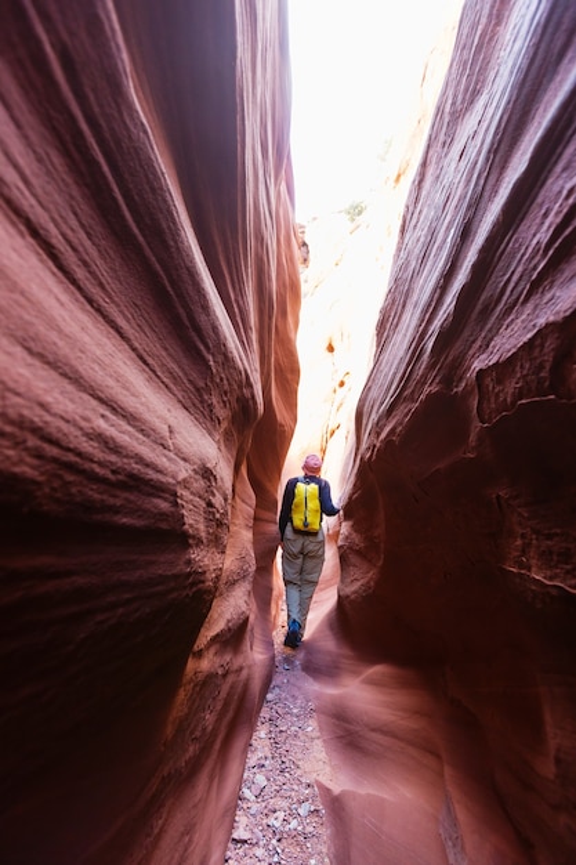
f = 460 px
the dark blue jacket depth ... 4.3 m.
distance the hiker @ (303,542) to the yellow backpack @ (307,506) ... 0.3 m.
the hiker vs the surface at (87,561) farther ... The hiker.
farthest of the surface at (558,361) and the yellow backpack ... The yellow backpack.
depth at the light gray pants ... 4.1 m.
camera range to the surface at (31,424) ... 1.2 m.
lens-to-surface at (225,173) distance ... 2.1 m.
